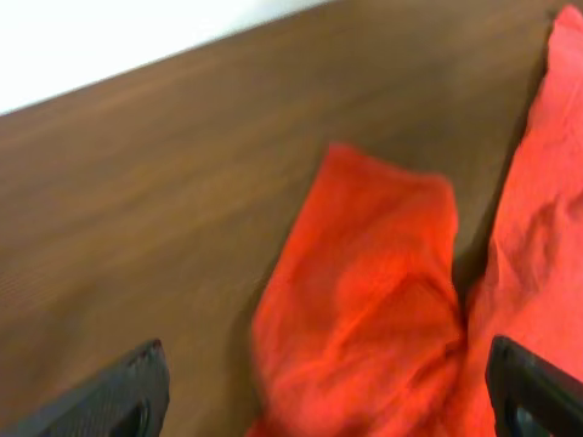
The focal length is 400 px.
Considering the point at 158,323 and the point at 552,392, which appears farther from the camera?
the point at 158,323

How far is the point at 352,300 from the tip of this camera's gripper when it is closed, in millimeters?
139

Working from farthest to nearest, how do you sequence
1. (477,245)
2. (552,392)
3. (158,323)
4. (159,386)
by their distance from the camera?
(477,245)
(158,323)
(159,386)
(552,392)

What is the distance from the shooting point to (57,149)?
0.955 ft

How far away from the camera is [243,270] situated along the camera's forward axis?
10.17 inches

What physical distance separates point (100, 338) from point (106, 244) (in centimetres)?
5.8

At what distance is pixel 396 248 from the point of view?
0.247 metres

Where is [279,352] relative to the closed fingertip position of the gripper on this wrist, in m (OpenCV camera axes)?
(-0.015, 0.042, 0.131)

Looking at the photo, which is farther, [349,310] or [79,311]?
[79,311]

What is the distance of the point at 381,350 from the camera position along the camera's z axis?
0.703ft

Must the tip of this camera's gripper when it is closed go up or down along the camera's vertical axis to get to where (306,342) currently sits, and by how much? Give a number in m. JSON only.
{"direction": "down", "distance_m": 0.037}

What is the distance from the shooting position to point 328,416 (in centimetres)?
20.3

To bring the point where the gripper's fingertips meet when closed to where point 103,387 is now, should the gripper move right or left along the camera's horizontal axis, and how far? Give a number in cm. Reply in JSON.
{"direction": "left", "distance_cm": 4.2}

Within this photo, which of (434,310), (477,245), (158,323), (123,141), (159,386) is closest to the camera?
(159,386)

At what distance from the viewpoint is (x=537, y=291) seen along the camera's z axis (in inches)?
9.34

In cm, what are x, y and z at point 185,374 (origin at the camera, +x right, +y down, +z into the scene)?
(-6.1, 9.0, 23.4)

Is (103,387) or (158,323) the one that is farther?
(158,323)

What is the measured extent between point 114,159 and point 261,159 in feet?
0.335

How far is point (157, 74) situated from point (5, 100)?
103mm

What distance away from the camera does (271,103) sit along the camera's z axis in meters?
0.312

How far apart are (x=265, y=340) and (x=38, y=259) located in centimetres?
15.2

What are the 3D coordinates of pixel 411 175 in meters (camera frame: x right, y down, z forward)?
(0.089, -0.032, 0.286)

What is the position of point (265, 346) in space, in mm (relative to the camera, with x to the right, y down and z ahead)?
(-15, 74, 230)

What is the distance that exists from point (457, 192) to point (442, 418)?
0.157 meters

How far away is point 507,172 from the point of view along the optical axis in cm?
29.2

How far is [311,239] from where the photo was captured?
264 millimetres

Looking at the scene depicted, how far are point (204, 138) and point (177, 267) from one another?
98mm
